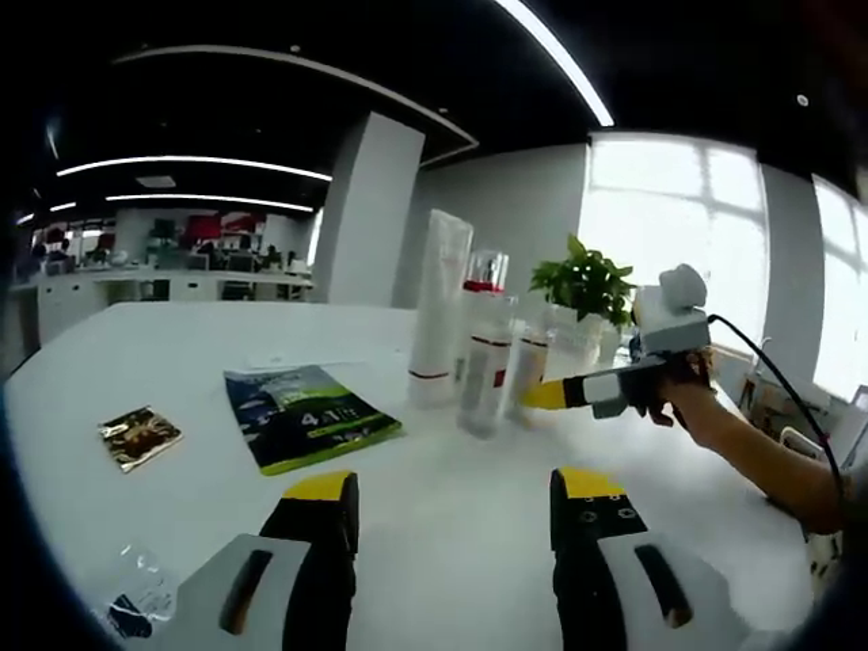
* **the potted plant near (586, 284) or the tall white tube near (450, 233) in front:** The tall white tube.
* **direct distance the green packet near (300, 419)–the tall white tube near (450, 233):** 20.5 cm.
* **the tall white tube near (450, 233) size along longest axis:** 18.2 cm.
